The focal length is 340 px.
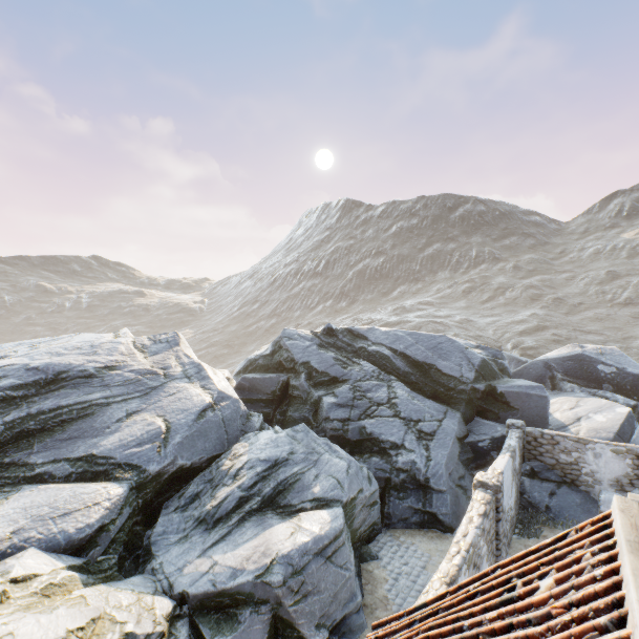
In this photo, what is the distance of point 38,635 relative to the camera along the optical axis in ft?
17.8

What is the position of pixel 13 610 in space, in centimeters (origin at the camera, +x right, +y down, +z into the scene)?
(-534, 509, 583)

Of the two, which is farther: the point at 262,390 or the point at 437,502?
the point at 262,390

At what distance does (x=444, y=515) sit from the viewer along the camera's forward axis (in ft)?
40.1

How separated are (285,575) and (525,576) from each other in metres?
6.24

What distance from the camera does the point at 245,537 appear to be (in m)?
9.23

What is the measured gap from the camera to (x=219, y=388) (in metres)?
14.5

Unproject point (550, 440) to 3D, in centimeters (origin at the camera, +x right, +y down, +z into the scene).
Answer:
(953, 502, 1363)

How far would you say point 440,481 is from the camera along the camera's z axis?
12533mm

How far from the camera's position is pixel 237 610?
7.71m

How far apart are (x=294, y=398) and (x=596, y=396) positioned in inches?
670

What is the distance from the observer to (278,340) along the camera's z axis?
2037cm

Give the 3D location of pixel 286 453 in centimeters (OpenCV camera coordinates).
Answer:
(-118, 489, 1205)

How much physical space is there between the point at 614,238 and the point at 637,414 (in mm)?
77211

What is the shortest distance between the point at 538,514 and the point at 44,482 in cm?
1723

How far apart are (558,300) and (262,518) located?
58843 mm

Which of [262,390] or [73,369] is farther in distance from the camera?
[262,390]

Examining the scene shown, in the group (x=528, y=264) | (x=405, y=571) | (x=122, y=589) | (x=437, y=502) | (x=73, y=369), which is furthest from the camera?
(x=528, y=264)

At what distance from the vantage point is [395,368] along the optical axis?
18096 mm

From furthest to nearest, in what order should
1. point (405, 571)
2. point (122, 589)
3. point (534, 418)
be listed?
1. point (534, 418)
2. point (405, 571)
3. point (122, 589)

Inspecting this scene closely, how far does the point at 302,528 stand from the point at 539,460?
35.3 feet

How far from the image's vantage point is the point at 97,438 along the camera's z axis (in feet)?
38.0
